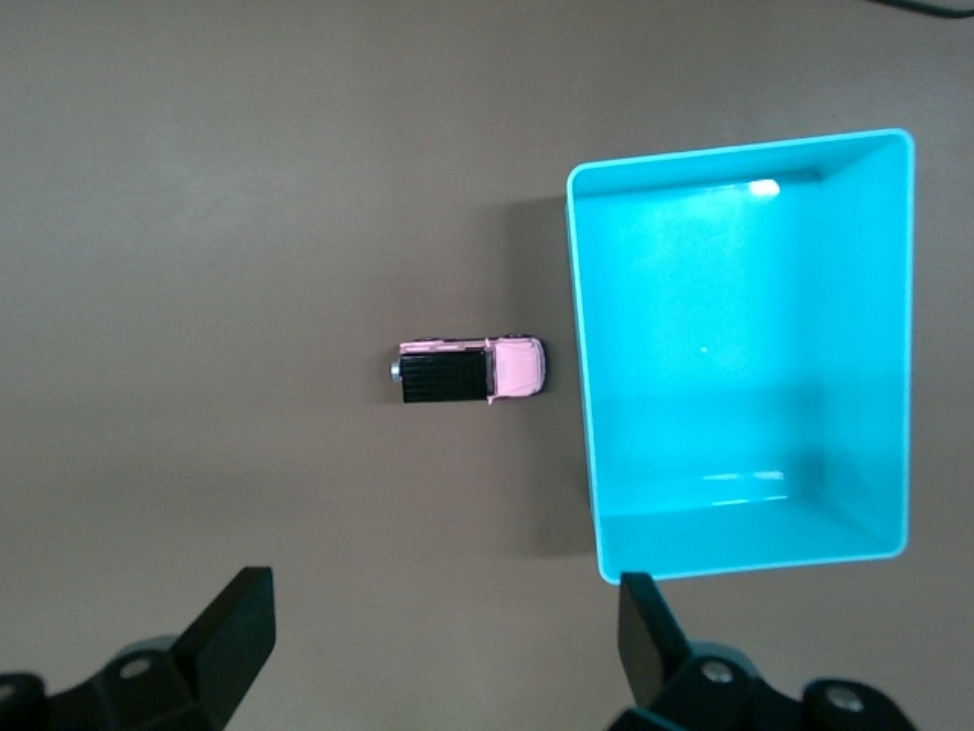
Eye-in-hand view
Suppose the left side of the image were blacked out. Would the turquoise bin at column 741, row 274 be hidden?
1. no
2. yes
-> 1
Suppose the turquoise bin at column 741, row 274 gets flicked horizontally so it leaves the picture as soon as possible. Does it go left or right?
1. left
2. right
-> 2
